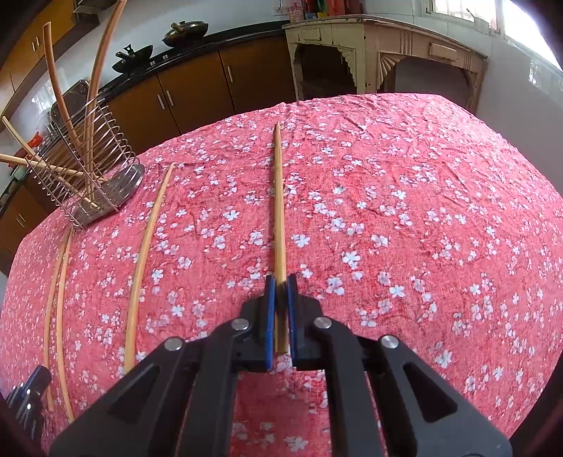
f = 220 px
how far is the spot at pixel [126, 370] from the spot at pixel [279, 391] in real life
Use a full sentence. -> distance from the spot at pixel [279, 391] to the spot at pixel [126, 370] is roughly 104 mm
From where the camera stands, is the spot at pixel [276, 171] or the spot at pixel [279, 391] closer? Use a full sentence. -> In the comparison between the spot at pixel [276, 171] and the spot at pixel [279, 391], the closer to the camera is the spot at pixel [279, 391].
The spot at pixel [126, 370] is how far from the camera? Use a full sentence. -> The camera sees the spot at pixel [126, 370] at a depth of 94 mm.
Which is further off, the spot at pixel [331, 219] or the spot at pixel [258, 296]? Use a full sentence. -> Checking the spot at pixel [331, 219] against the spot at pixel [258, 296], the farther from the camera turns out to be the spot at pixel [331, 219].
Checking: how far is the spot at pixel [326, 214] from my camera right now? Use a full sentence. -> From the viewpoint of this photo, the spot at pixel [326, 214] is 157 mm away.
Checking: how far is the spot at pixel [116, 287] from the spot at pixel [258, 296]? Use a full sentence. -> The Euclidean distance from the spot at pixel [116, 287] to the spot at pixel [258, 296] measures 128 mm.
